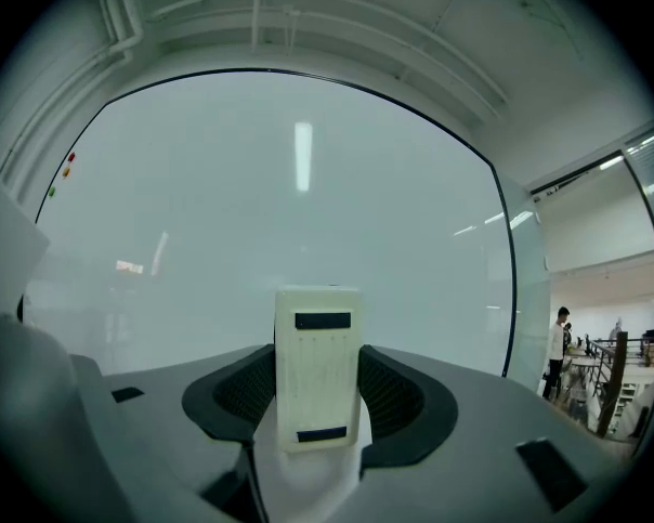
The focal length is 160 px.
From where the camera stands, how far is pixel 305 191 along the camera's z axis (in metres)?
0.162

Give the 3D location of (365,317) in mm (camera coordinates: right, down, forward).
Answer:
(36, 53, 148)

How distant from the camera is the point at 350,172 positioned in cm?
17.7

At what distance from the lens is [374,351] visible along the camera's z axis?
0.084m

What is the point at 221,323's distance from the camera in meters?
0.122

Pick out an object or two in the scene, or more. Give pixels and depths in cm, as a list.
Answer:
- cream rectangular eraser (317, 365): 8.4 cm

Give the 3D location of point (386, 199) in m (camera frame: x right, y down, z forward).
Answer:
(0.069, -0.072, 0.179)

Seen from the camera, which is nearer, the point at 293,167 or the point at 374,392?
the point at 374,392

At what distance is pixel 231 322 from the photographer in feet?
0.408

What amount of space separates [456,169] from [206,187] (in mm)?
382

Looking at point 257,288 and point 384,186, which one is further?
point 384,186

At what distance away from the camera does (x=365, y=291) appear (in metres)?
0.153

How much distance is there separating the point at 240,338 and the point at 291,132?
0.782ft

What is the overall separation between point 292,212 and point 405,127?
10.35 inches

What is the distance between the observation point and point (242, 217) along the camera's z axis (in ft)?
0.472

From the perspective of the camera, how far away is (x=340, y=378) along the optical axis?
85 mm

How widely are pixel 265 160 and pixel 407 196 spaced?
0.174 meters

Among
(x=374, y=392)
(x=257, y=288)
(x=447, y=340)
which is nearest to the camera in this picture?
(x=374, y=392)
